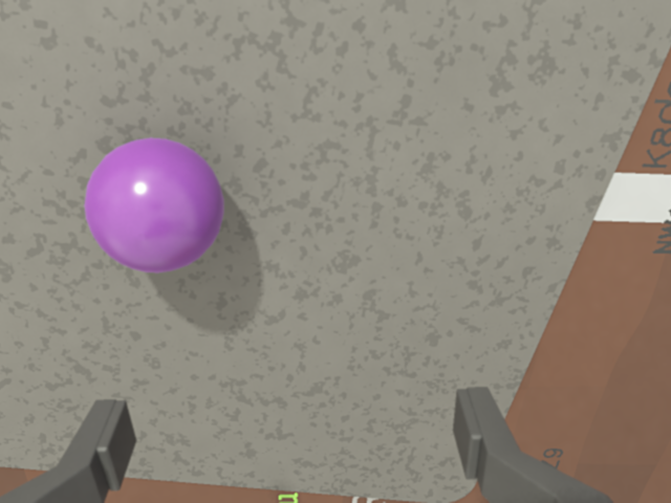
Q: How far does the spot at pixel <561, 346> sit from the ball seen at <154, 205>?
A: ~18.2 centimeters
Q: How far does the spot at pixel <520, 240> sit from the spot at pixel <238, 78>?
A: ~12.1 centimeters
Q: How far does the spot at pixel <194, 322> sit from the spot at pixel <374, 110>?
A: ~11.0 centimeters
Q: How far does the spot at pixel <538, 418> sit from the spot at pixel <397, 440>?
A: ~6.6 centimeters
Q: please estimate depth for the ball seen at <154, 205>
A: ~16.6 centimeters
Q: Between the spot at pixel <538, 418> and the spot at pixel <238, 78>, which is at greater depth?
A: the spot at pixel <538, 418>
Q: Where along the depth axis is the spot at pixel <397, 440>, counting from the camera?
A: ~27.6 centimeters
